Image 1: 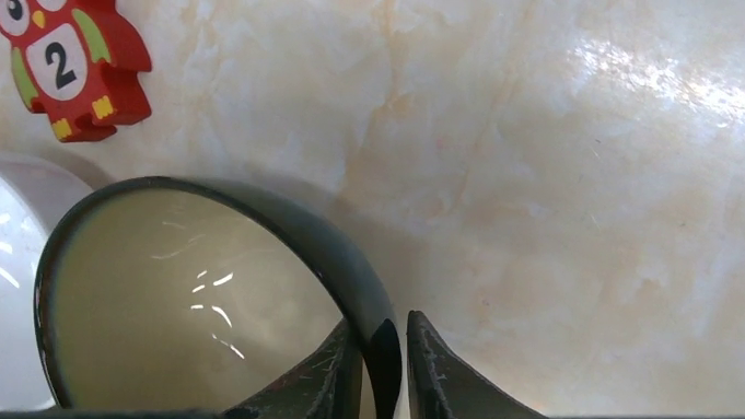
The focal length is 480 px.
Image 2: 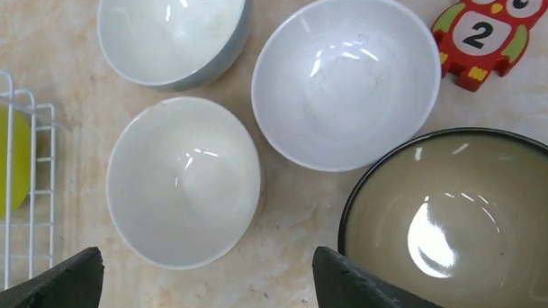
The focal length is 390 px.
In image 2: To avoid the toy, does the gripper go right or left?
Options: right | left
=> left
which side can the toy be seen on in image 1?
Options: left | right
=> left
